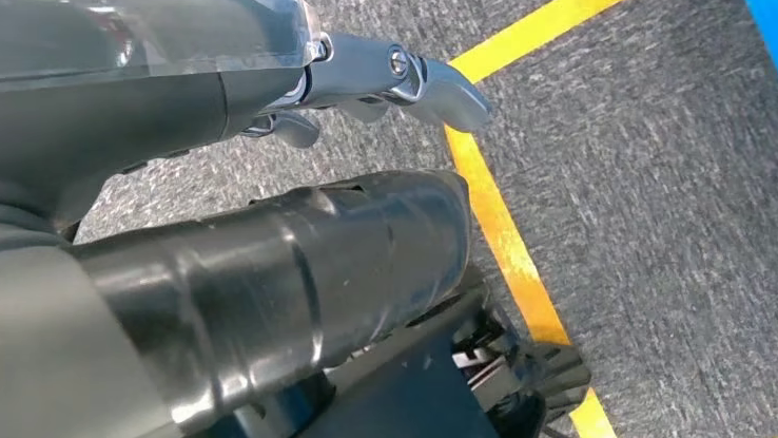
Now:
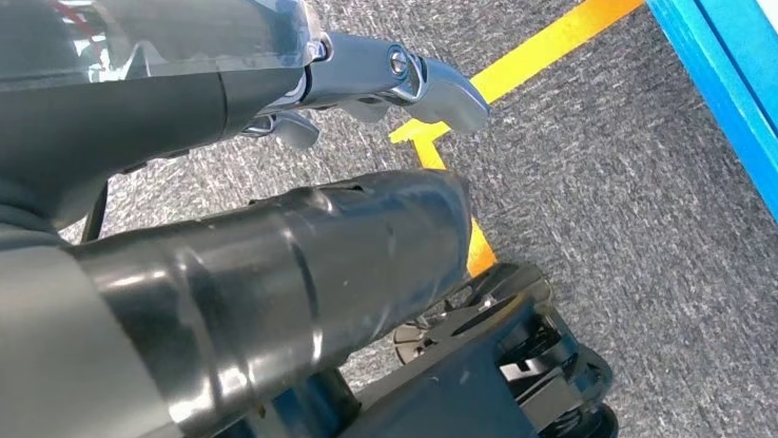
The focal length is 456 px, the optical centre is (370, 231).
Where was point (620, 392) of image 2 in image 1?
[624, 355]
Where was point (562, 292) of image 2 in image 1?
[575, 255]
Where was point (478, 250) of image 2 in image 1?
[494, 210]
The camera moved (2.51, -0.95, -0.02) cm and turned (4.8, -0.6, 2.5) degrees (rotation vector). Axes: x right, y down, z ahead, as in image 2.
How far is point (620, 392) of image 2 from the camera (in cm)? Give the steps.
In image 1: (624, 355)
Lens distortion: small
With the camera's turn undone = (624, 355) rotated by (-4.8, 0.6, -2.5) degrees = (643, 386)
Shift in x = 643 - 620 = 23 px
Pixels from centre = 643 - 370 = 273 px
Depth = (focal length * move right - pixels from centre * move ahead) / shift = (456 * 2.51 - 273 * (-0.02)) / 23 = (1144.56 - (-5.46)) / 23 = 1150.02 / 23 = 50.0 cm
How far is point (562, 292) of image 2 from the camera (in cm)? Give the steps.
In image 1: (575, 255)
Lens distortion: small
With the camera's turn undone = (575, 255) rotated by (-4.8, 0.6, -2.5) degrees = (584, 285)
Shift in x = 584 - 562 = 22 px
Pixels from centre = 584 - 370 = 214 px
Depth = (focal length * move right - pixels from centre * move ahead) / shift = (456 * 2.51 - 214 * (-0.02)) / 22 = (1144.56 - (-4.28)) / 22 = 1148.84 / 22 = 52.2 cm
